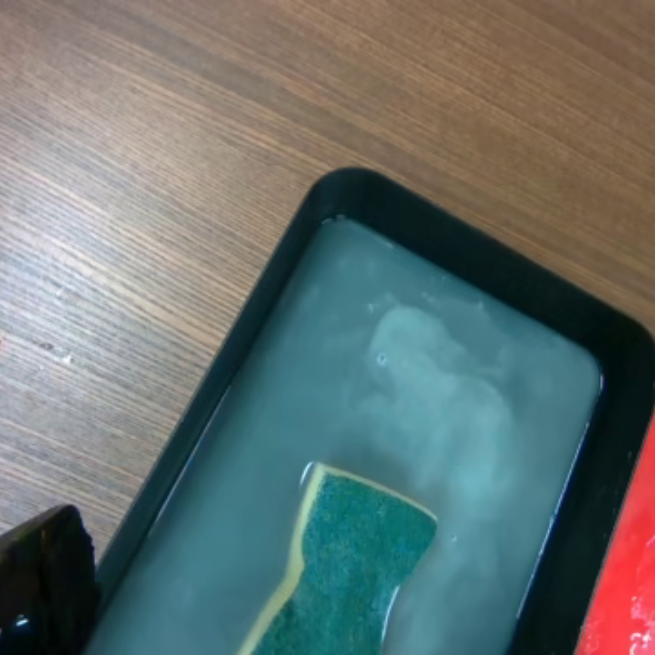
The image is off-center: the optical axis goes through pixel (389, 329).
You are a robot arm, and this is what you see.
Prompt: Taking the point where the gripper's fingers meet when closed as the origin, give the x, y, z location of the green sponge in cm along the camera axes, x right, y up, z backward.
Response: (-1.0, -5.8, -17.0)

